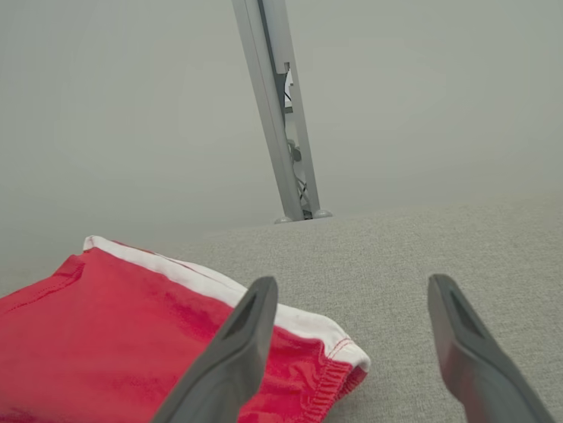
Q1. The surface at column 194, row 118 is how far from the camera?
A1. 67.6 cm

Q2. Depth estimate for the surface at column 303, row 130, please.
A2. 66.9 cm

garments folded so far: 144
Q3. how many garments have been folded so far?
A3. 144 garments have been folded so far.

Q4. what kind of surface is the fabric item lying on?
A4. a grey, speckled surface

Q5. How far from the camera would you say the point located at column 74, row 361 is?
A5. 24.0 cm

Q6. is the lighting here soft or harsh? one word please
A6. soft

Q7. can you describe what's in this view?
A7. a red piece of clothing with a white stripe lies on a grey, textured surface, with two grey gripper fingers in front of it. behind it, a metal post stands at the far edge of the surface against a plain pale grey background.

